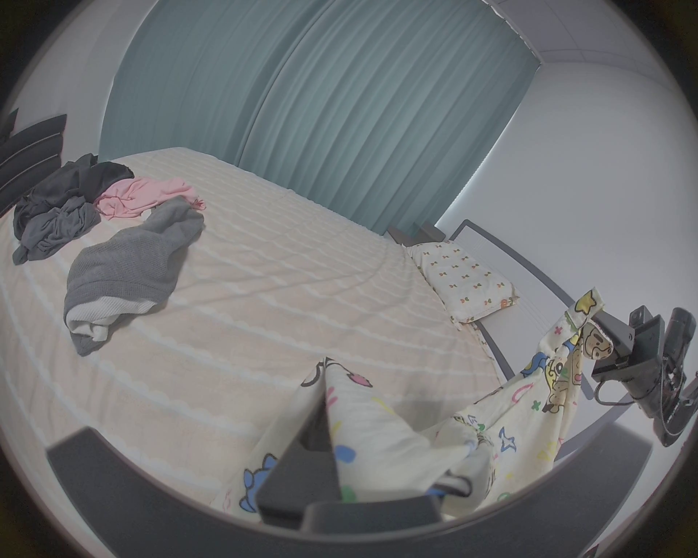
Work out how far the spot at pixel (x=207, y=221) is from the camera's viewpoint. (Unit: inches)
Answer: 17 in
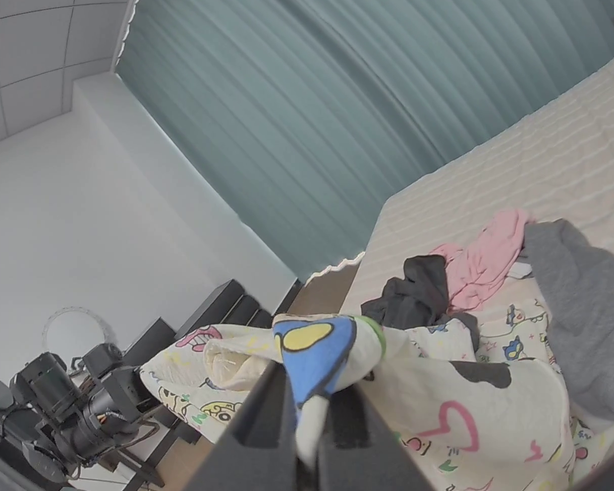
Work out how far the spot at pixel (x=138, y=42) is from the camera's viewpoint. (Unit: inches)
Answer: 63 in
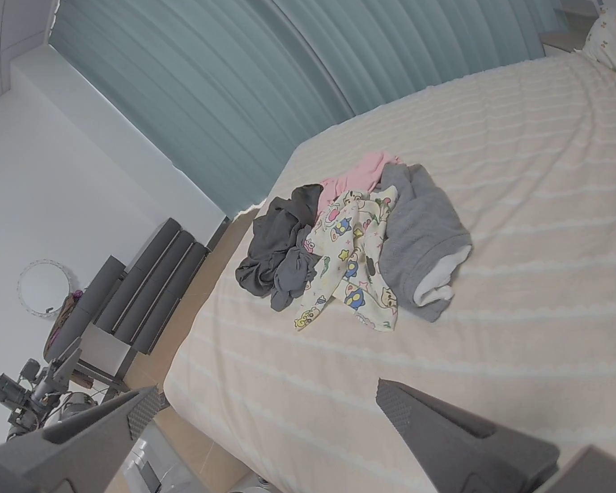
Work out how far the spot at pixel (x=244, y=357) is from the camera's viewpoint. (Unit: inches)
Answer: 18 in
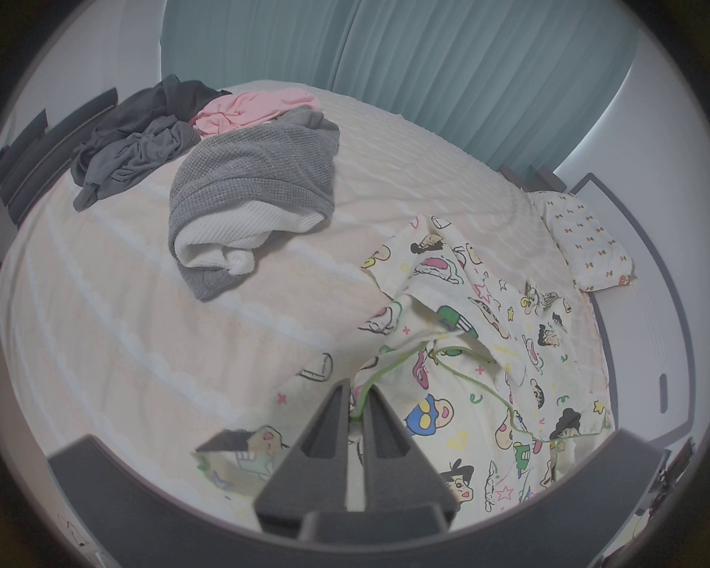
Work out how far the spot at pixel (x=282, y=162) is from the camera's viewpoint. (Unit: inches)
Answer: 6 in
